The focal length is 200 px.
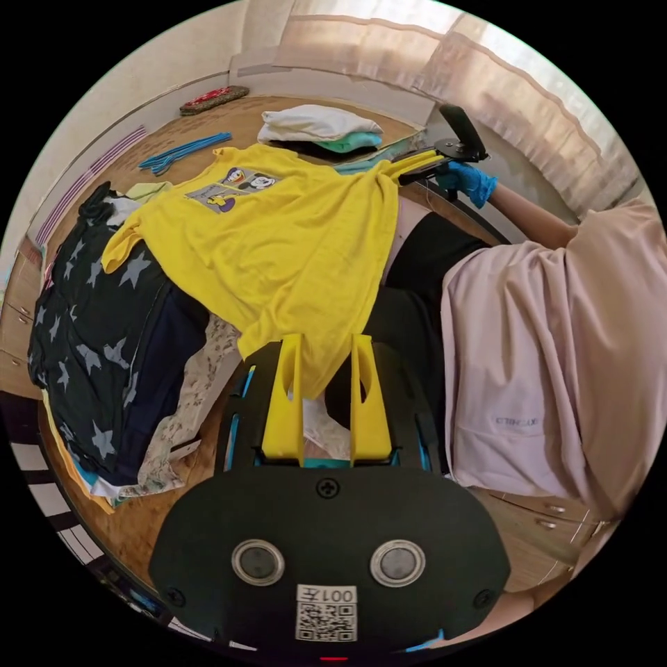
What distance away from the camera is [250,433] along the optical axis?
0.064m

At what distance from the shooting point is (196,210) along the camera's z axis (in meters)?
0.306

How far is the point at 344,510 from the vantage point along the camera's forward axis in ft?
0.134

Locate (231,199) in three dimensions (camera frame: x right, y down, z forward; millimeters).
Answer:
(-228, -299, 326)

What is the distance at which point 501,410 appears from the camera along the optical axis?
143 mm

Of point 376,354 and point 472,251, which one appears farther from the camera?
point 472,251

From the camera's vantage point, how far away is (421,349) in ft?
0.711

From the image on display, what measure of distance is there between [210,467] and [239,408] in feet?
3.531

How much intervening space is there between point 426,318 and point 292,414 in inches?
8.39

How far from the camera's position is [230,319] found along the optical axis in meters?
0.263

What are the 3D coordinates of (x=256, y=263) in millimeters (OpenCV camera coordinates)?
(-116, -107, 257)

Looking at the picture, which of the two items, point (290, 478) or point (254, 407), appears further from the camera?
point (254, 407)

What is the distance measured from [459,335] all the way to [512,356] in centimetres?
6.6

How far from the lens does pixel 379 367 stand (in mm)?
95

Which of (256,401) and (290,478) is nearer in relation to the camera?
(290,478)

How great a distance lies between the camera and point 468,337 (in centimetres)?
18.7

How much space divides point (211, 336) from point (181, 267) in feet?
0.710

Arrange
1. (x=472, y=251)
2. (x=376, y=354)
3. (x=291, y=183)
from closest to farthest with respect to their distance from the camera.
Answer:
(x=376, y=354), (x=472, y=251), (x=291, y=183)

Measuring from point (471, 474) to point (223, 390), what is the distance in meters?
0.968

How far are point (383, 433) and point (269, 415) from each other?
0.148ft

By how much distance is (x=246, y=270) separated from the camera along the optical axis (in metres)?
0.257

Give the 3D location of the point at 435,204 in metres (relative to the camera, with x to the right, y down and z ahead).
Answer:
(0.903, -1.203, 1.397)

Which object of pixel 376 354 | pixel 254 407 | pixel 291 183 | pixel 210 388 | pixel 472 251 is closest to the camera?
pixel 254 407
